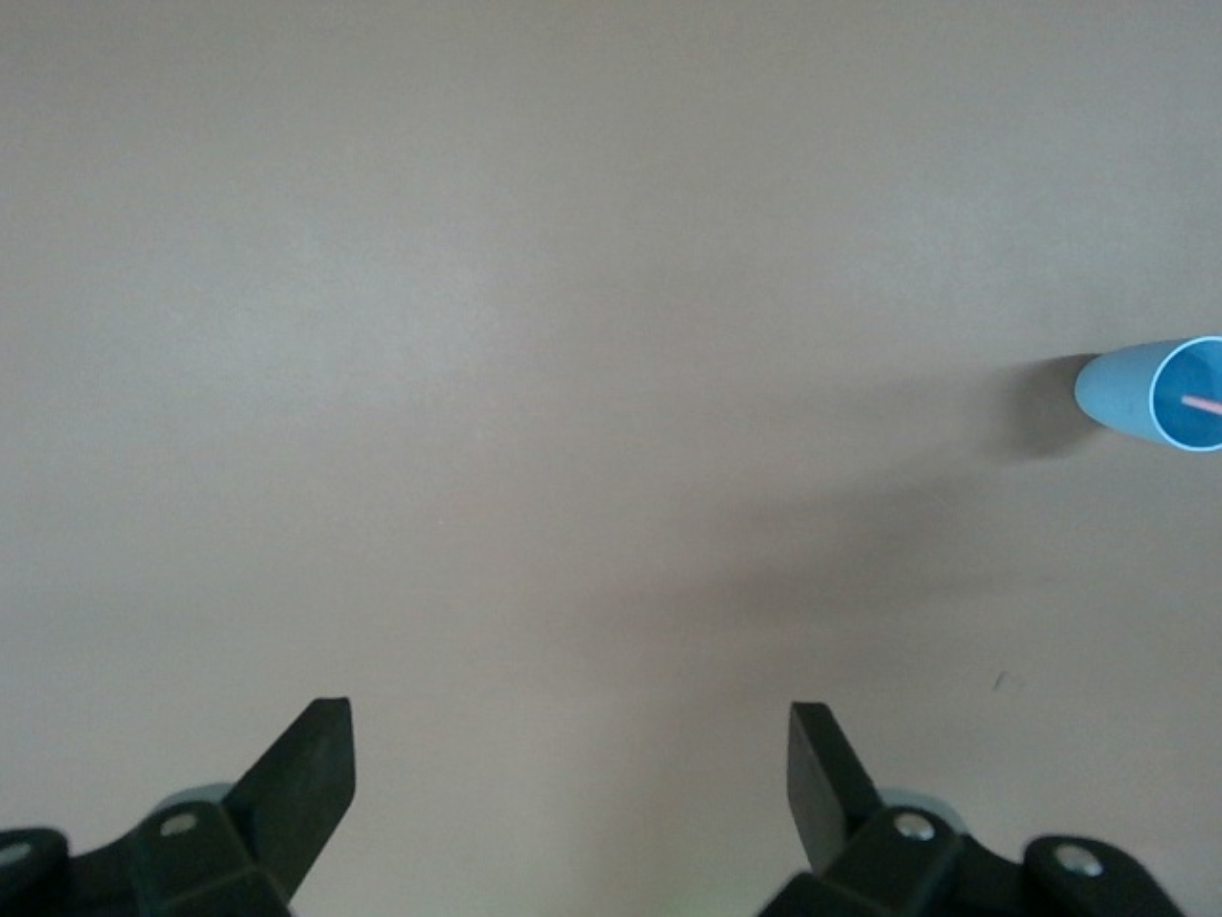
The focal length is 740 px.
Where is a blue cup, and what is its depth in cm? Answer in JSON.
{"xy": [1150, 394], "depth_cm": 49.2}
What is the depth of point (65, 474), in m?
0.605
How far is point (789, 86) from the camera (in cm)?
55.8
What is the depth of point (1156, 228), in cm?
57.4
